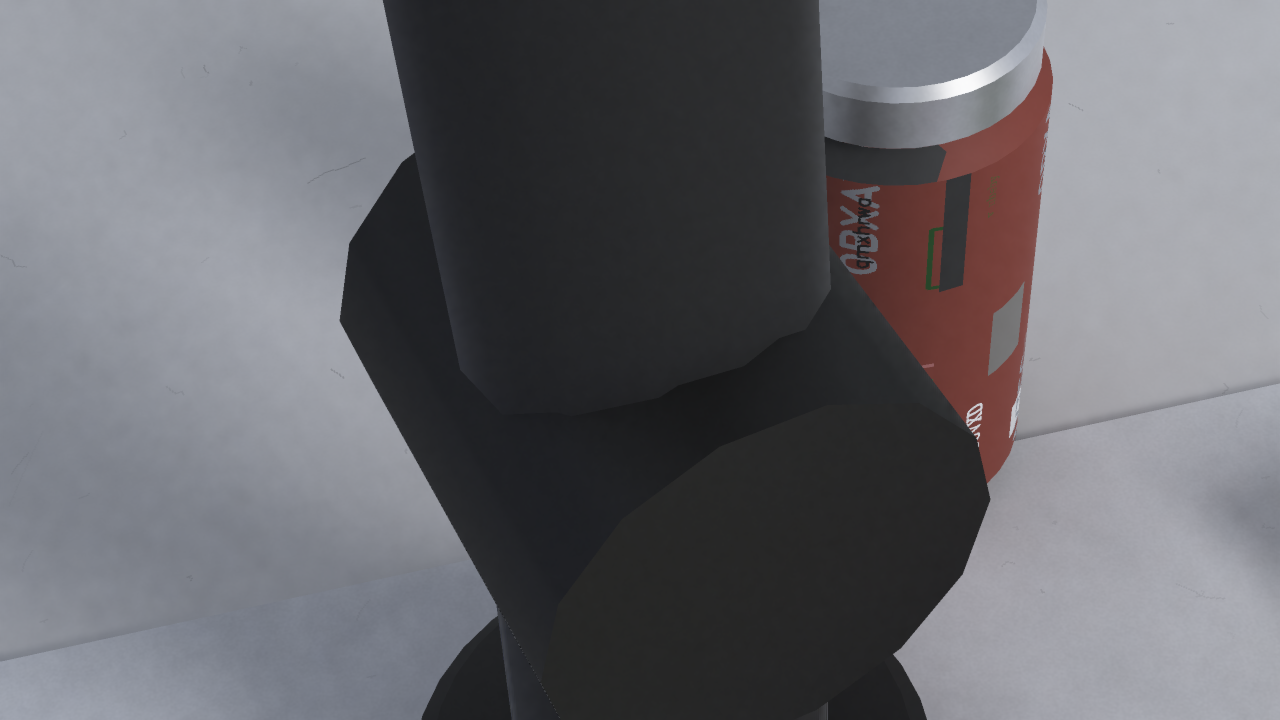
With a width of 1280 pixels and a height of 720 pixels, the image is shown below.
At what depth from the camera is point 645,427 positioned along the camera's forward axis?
0.354 meters

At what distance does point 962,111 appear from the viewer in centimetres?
46.3

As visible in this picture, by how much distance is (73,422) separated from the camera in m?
0.583

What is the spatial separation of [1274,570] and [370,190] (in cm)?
23.6

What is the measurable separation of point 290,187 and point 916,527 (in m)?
0.289

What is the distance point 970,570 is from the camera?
541 millimetres

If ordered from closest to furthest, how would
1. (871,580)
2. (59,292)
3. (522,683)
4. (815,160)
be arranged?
1. (815,160)
2. (871,580)
3. (522,683)
4. (59,292)

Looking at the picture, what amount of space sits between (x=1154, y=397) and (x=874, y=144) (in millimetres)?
139

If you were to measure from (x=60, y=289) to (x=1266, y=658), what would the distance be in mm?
291

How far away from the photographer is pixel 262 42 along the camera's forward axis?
0.670 meters

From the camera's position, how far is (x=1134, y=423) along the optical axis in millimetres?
566

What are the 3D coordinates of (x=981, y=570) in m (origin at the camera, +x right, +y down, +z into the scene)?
(0.072, 0.044, 0.541)

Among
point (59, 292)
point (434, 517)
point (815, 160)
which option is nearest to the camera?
point (815, 160)

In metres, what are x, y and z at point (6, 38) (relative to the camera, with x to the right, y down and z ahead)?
(-0.167, -0.085, 0.675)

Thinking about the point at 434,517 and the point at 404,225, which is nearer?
the point at 404,225

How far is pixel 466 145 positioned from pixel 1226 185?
1.101 feet

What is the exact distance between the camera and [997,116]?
18.49 inches

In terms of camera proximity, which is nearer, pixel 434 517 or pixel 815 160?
pixel 815 160

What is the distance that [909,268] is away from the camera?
48.7 cm

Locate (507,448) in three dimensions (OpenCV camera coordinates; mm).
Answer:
(-19, 13, 368)

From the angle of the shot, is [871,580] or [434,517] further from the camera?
[434,517]

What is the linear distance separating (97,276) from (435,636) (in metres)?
0.141

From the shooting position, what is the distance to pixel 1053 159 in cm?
62.9
